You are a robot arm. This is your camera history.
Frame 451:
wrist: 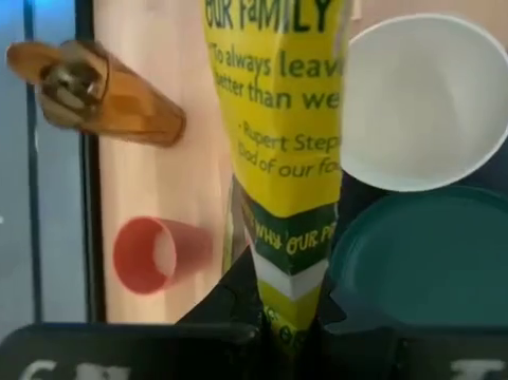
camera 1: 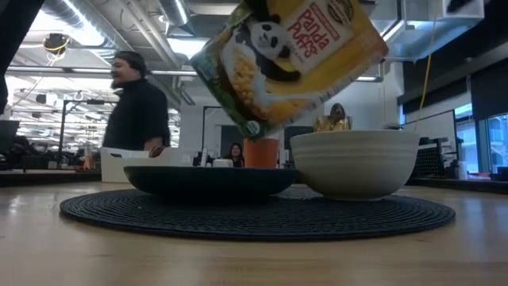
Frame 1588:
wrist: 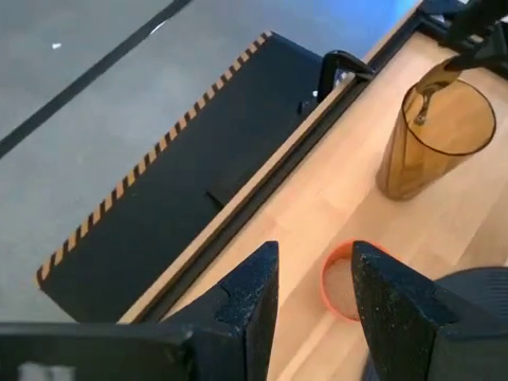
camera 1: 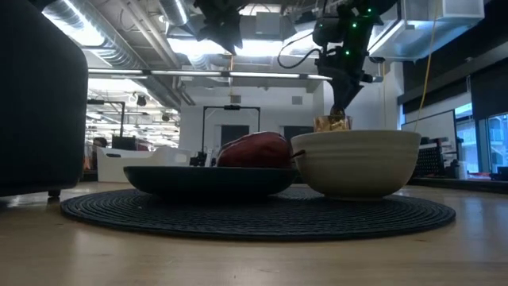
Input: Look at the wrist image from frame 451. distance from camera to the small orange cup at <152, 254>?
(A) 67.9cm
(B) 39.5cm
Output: B
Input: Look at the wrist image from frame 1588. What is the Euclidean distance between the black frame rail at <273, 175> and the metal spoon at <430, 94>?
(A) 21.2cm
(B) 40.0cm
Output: A
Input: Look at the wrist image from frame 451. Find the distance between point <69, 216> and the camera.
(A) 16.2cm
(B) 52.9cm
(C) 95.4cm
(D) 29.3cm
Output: B
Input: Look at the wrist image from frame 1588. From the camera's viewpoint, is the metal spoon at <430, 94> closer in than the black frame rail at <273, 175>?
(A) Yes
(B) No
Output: A
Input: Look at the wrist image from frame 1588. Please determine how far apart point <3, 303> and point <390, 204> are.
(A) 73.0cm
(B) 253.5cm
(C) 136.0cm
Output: C
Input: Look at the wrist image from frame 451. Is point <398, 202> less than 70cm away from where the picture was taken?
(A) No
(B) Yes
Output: B
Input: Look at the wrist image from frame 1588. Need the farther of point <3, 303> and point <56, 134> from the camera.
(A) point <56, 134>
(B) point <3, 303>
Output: A
